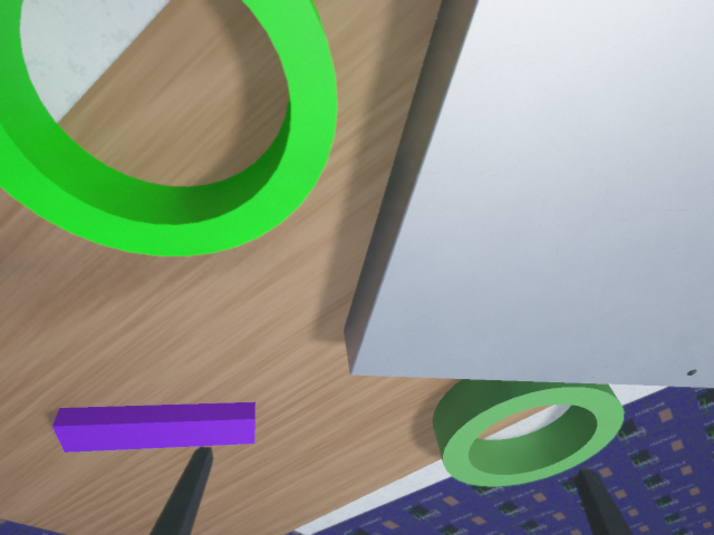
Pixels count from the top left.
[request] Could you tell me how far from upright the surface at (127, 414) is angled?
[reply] 0 deg
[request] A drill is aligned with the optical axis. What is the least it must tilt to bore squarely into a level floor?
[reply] 41 deg
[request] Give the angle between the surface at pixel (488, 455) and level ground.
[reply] 90 deg
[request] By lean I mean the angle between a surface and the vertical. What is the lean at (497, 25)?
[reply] 90 deg
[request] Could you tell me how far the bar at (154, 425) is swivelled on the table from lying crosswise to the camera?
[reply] 8 deg
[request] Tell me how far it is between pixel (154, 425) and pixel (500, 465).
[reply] 20.9 cm
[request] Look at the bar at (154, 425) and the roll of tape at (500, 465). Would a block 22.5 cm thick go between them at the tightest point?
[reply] No
